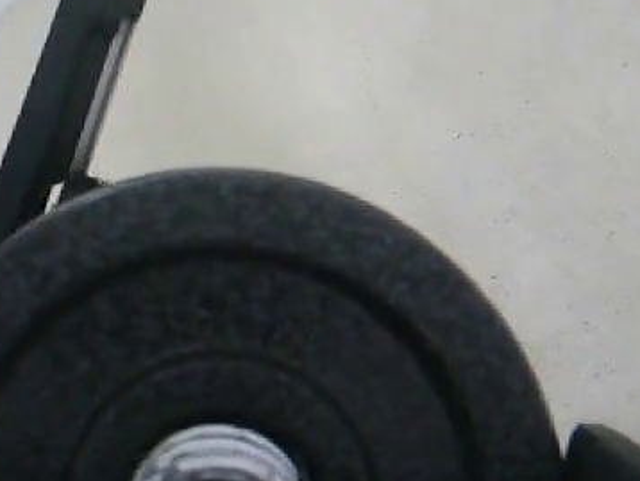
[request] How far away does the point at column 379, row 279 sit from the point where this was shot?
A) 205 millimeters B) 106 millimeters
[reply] B
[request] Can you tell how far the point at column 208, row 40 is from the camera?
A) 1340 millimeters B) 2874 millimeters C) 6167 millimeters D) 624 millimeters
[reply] D
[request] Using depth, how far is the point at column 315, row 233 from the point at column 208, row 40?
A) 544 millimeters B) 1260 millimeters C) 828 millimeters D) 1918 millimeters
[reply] A
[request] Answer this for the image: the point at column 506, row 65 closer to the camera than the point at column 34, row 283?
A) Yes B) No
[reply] B
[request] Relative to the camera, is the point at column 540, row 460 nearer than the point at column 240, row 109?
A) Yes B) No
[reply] A
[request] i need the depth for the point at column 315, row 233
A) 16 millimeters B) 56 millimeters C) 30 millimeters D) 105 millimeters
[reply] D
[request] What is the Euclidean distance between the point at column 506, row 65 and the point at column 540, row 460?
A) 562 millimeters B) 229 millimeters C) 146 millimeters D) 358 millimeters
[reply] D
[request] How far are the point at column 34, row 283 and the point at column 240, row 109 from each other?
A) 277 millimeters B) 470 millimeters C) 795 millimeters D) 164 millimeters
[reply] B
